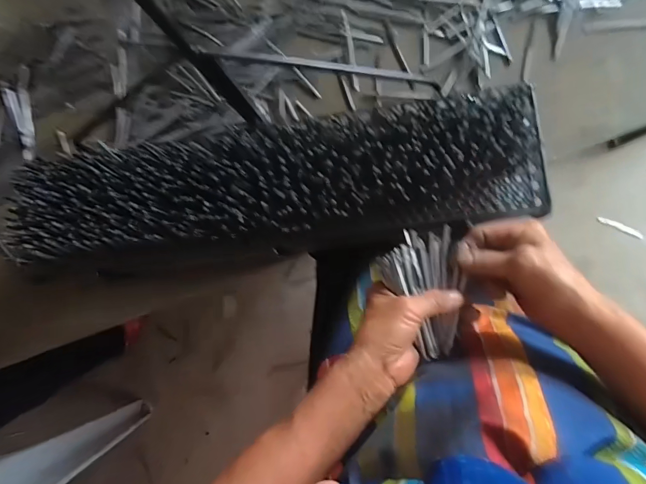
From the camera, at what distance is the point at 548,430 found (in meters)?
0.271

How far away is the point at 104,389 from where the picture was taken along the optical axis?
3.142 feet

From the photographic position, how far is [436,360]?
366 millimetres

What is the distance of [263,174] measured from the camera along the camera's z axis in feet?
1.361

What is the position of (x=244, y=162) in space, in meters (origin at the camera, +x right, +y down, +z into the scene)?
(-0.082, -0.085, 0.420)

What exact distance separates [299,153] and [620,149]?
0.913 m

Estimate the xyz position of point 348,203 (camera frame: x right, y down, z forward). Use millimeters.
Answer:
(27, -39, 400)

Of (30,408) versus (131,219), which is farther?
(30,408)

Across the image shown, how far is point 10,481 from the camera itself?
26.76 inches

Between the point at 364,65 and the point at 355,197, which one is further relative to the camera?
the point at 364,65

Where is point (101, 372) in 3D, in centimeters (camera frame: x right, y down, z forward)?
(-51.6, 30.5, 95.0)

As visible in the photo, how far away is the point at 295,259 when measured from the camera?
1008 millimetres

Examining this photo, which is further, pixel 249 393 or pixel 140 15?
pixel 249 393

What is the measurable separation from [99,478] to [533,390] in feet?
3.470

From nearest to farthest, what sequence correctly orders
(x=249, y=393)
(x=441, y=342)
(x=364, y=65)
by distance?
(x=441, y=342) < (x=364, y=65) < (x=249, y=393)

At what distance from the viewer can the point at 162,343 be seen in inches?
42.07

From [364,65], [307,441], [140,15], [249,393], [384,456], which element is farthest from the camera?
[249,393]

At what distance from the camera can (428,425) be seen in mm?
298

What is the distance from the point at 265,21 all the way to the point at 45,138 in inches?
14.31

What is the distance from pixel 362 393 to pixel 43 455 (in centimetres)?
72.5

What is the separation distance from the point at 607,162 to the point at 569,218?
6.19 inches

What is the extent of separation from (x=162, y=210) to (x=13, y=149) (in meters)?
0.337

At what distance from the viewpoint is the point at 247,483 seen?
1.083ft
